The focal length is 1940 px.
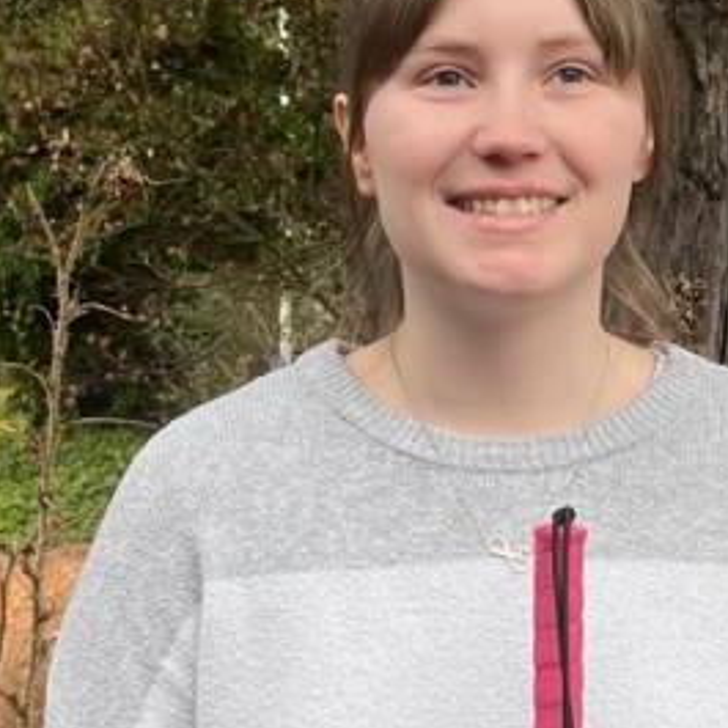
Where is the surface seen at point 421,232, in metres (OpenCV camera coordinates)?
(0.04, -0.09, 1.34)

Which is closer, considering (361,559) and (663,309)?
(361,559)

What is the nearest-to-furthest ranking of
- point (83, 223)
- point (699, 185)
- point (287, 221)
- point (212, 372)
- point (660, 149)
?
point (660, 149) → point (83, 223) → point (699, 185) → point (287, 221) → point (212, 372)

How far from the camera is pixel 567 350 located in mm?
1379

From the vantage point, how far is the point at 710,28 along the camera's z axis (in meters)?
3.41

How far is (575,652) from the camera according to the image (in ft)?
3.84

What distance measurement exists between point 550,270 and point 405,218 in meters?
0.11

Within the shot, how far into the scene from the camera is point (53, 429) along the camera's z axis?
2.46 meters

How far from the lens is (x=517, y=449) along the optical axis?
1.35 metres

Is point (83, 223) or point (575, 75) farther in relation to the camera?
point (83, 223)

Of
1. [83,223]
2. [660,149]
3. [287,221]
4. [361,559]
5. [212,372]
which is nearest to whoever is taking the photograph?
[361,559]

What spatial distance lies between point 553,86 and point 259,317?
26.4 ft

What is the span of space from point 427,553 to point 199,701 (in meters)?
0.18

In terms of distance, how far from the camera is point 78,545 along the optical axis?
35.6 feet

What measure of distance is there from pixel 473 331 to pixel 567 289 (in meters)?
0.07

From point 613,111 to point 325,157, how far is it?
24.8 feet

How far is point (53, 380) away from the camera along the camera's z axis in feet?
7.94

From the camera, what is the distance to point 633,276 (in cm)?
166

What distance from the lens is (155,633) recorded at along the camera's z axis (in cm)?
132

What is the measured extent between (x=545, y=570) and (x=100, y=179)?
164 centimetres

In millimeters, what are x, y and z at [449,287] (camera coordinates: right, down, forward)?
(59, -53, 1343)

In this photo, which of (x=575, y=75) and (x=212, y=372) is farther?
(x=212, y=372)

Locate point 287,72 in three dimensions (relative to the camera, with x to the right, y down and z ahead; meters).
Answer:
(-0.33, -1.26, 8.43)
